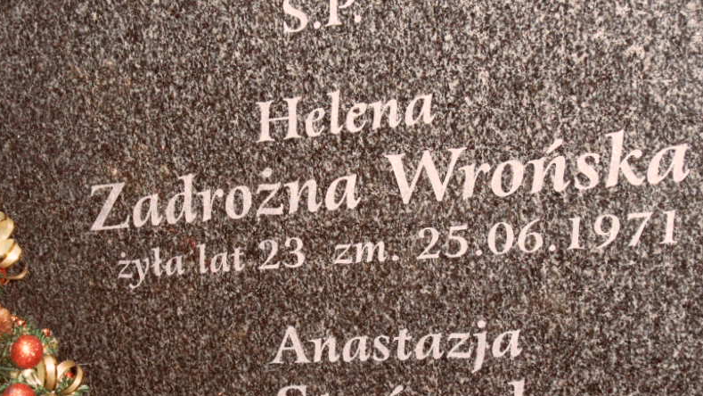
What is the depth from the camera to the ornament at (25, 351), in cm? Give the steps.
Opposite edges: (27, 334), (27, 369)
Actual size across the view ≈ 2.9 cm
Apparent size = 369 − 334 = 35 px
Focal length ≈ 1320 px
Distance = focal length × actual size / apparent size = 1320 × 2.9 / 35 = 109.4 cm
